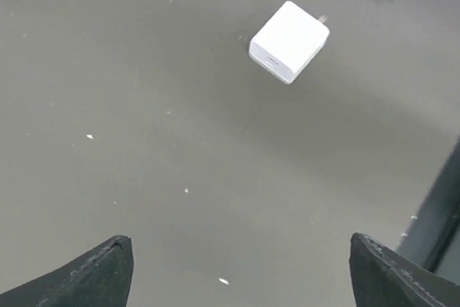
Would a rightward motion of the gripper carry it away from the cube charger?
1: Yes 2: No
Answer:
2
So if the arm pushes the gripper 40 centimetres forward, do the fingertips end up past the cube charger or not?
1: No 2: Yes
Answer:
2
